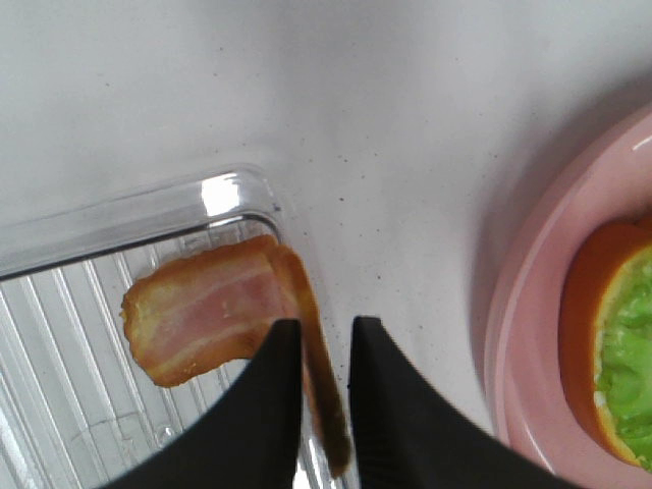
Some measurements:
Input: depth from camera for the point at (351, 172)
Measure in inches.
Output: 7.3 in
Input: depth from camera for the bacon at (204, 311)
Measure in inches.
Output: 7.0 in
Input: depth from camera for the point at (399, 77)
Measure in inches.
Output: 7.1 in
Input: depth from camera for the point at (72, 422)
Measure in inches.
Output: 7.6 in
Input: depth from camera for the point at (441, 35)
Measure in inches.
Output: 7.0 in
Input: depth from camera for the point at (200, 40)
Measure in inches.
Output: 6.7 in
